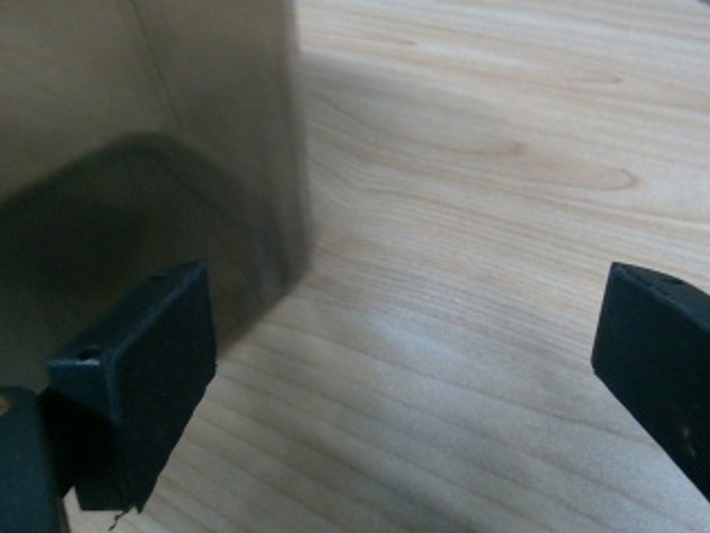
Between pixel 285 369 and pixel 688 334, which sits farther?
pixel 285 369

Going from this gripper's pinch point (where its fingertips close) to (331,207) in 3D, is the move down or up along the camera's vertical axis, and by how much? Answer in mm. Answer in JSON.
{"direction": "up", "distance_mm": 28}

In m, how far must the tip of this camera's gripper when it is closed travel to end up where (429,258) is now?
0.052

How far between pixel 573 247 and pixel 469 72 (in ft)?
0.359

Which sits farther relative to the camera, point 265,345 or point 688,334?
point 265,345

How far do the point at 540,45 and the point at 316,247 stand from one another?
16.0 centimetres

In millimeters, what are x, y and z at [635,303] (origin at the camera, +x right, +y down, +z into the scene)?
(49, 6, 84)

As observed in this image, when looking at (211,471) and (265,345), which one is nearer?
(211,471)

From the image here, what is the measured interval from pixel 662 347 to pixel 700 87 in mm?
182

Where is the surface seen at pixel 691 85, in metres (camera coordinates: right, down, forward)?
(0.144, -0.078, 0.205)

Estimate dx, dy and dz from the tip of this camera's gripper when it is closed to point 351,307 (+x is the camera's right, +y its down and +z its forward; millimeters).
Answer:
(-10, 6, 39)

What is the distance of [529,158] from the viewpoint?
7.31 inches

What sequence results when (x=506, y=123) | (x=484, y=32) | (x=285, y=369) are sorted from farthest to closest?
(x=484, y=32), (x=506, y=123), (x=285, y=369)

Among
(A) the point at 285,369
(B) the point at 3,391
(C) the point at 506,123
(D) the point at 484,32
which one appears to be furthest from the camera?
(D) the point at 484,32

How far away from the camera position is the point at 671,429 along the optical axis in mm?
77

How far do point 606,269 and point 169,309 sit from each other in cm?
13.2

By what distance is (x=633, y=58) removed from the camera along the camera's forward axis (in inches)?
8.67

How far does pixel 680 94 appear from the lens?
20.2 cm

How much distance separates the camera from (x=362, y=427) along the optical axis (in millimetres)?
128

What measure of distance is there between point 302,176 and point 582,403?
0.408ft

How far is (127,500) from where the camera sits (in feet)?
0.217

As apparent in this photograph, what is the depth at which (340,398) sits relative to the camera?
13.4 centimetres

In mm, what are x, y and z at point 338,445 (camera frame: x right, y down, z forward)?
(-4, 47, 126)

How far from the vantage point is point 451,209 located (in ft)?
0.568

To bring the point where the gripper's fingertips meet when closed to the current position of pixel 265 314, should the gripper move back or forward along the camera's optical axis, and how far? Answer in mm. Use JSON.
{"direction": "forward", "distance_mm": 40}

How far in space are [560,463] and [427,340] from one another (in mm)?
46

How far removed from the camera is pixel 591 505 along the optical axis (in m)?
0.113
